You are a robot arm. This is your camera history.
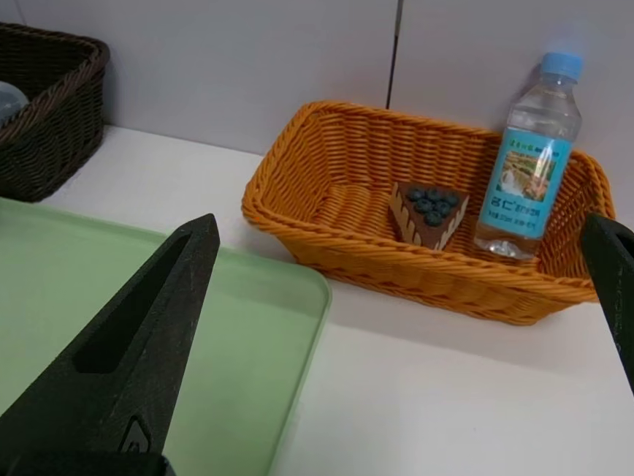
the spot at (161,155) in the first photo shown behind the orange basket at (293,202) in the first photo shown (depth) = 12.9 cm
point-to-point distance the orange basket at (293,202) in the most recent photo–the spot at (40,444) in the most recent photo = 37.8 cm
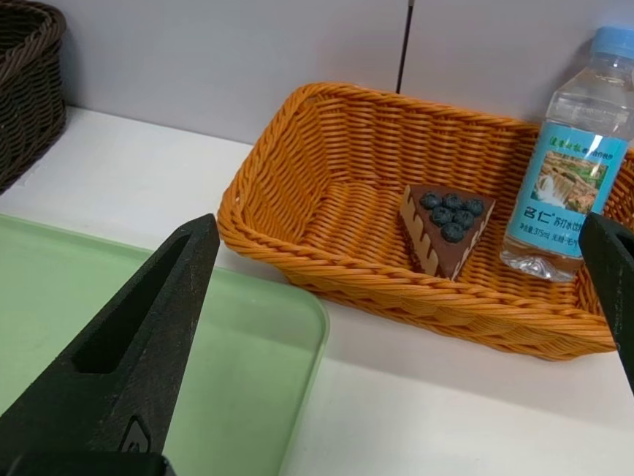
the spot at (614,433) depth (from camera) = 28.9 cm
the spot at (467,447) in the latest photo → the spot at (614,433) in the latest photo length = 10.0 cm
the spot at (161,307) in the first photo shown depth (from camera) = 9.4 cm
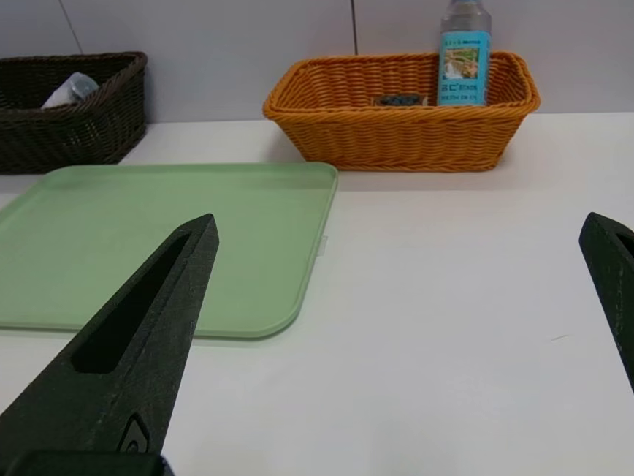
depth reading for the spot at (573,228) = 42.6 cm
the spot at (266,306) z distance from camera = 39.1 cm
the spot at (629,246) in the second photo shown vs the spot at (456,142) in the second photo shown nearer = The spot at (629,246) in the second photo shown
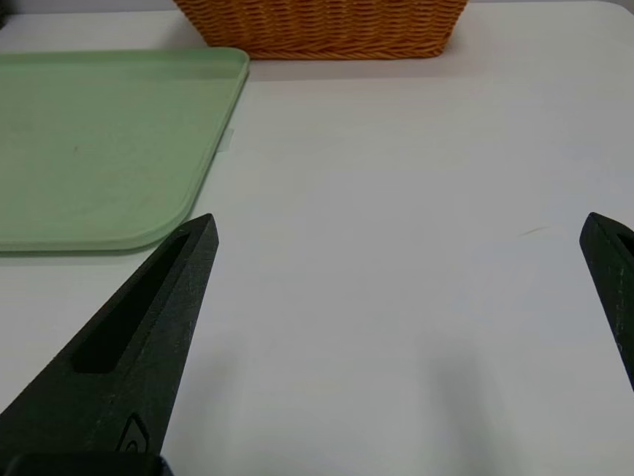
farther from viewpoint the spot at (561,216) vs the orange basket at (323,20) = The orange basket at (323,20)
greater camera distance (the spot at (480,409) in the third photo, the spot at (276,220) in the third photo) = The spot at (276,220) in the third photo
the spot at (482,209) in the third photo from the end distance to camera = 34.4 cm
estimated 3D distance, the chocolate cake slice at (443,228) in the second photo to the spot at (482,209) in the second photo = 3.9 cm
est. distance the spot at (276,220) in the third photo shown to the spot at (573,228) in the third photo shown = 29.0 cm
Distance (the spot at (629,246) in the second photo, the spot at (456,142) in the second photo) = 30.0 cm
